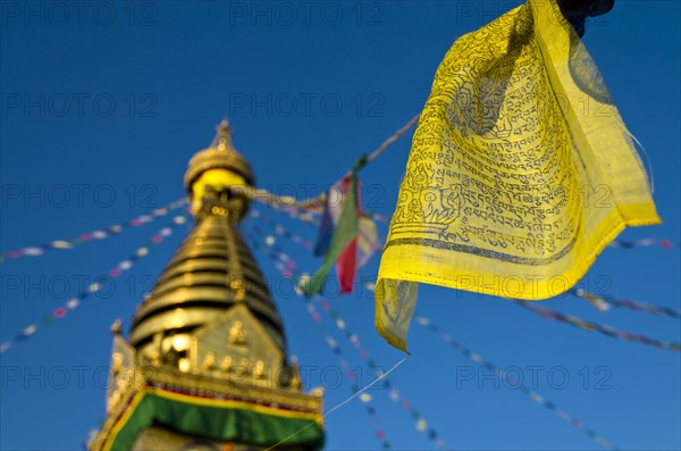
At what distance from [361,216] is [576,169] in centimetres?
798

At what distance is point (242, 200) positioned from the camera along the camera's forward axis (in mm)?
17750

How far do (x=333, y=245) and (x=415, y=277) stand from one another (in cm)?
521

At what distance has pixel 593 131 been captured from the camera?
2.84 metres

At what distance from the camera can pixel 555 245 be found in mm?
2998

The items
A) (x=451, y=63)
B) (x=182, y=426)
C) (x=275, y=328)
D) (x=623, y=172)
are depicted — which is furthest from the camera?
(x=275, y=328)

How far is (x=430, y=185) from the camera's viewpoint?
3047 millimetres

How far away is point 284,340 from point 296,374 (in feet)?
5.73

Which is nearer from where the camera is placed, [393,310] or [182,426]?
[393,310]

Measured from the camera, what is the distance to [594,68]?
117 inches

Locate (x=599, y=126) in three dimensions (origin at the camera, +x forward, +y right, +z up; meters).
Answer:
(2.83, 0.95, 0.36)

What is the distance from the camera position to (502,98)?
135 inches

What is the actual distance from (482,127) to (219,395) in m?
9.51

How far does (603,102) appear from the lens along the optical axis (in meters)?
2.89

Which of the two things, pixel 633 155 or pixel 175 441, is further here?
pixel 175 441

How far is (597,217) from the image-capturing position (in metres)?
2.68

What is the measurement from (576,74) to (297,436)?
33.1 feet

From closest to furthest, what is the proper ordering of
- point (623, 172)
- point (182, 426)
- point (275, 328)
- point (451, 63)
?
1. point (623, 172)
2. point (451, 63)
3. point (182, 426)
4. point (275, 328)

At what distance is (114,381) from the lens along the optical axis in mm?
12867

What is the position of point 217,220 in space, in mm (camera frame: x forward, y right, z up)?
(17078, -2723, 100)

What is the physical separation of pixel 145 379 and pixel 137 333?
2893 mm

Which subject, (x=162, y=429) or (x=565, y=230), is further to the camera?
(x=162, y=429)

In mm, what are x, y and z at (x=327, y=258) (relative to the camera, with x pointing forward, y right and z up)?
(7992, -135, -341)
